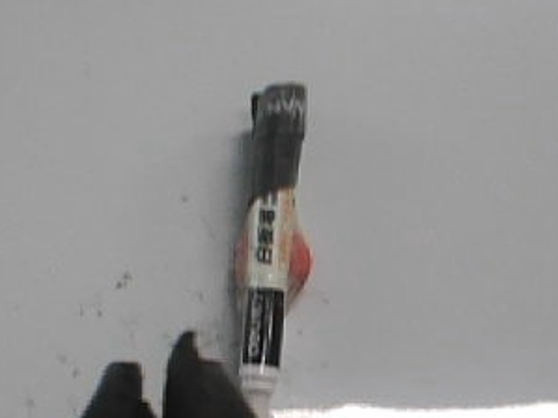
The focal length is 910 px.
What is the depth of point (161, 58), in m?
0.390
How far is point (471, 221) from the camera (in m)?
0.367
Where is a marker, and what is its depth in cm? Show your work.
Location: (273, 245)
Edges: (273, 84), (273, 390)
Apparent span = 390 - 84 = 306 px
Physical span ≈ 11.6 cm
Depth = focal length × physical span / apparent span = 910 × 11.6 / 306 = 34.5 cm
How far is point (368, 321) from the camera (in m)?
0.357
